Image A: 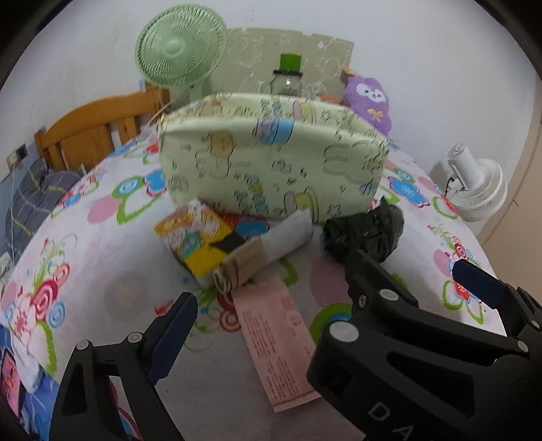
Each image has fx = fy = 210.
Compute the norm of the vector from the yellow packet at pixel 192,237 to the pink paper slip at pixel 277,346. Approximately 9.8 centimetres.
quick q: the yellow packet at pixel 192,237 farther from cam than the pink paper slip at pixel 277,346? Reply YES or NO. YES.
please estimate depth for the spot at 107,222 Approximately 19.0 centimetres.
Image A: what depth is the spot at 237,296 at Approximately 14.2 centimetres.
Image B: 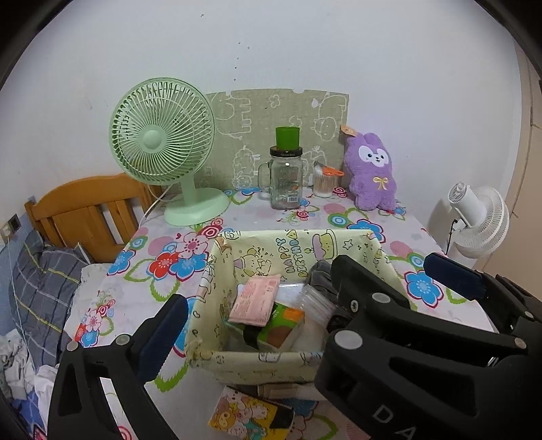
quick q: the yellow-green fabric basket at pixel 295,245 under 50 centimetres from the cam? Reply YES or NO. YES.
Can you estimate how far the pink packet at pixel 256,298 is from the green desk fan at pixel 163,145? Approximately 29.4 centimetres.
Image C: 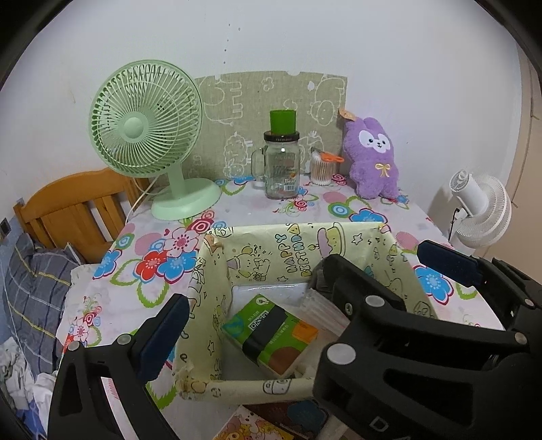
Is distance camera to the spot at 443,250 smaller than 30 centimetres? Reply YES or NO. YES.
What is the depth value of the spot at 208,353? Approximately 14.2 centimetres.
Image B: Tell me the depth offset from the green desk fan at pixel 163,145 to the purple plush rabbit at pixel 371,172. Approximately 15.8 centimetres.
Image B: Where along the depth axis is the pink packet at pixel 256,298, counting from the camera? Approximately 22.1 centimetres.
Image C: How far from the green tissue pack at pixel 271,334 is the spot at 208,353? Approximately 5.6 centimetres.
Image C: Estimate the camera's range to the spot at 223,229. Approximately 20.6 centimetres.
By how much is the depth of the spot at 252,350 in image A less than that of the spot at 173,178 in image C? 29.5 centimetres.
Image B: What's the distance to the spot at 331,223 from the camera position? Approximately 44.1 centimetres.
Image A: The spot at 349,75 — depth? Approximately 44.4 centimetres.
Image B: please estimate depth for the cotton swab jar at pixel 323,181 Approximately 51.5 centimetres.
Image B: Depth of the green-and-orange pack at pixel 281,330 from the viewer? Approximately 18.9 centimetres.
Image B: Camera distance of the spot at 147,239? Approximately 40.7 centimetres.
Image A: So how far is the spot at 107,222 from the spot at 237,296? Approximately 18.8 centimetres.
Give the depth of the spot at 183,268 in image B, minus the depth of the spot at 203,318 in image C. 18.8 centimetres.
